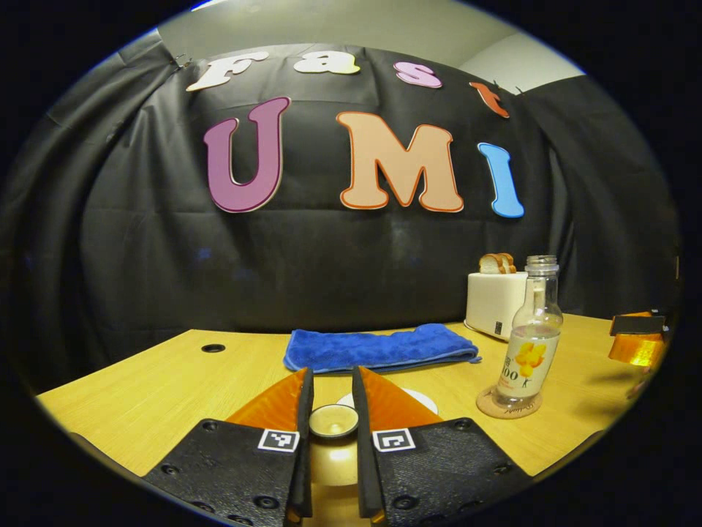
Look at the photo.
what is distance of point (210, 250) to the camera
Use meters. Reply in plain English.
Somewhere near 0.507m.
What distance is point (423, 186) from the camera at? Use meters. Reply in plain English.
0.558m, roughly.
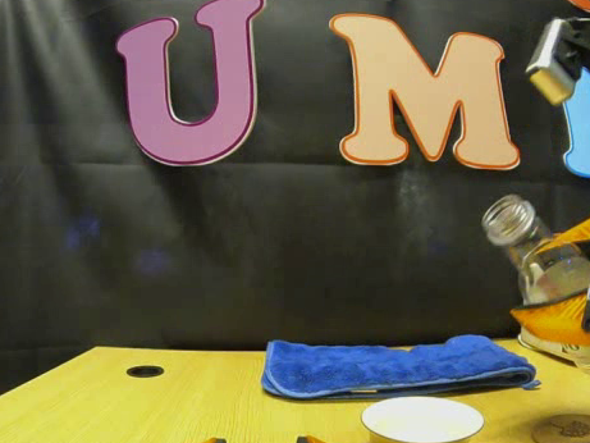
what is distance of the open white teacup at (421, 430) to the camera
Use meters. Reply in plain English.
Somewhere near 0.225m.
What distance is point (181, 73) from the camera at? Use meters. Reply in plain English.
0.616m, roughly.
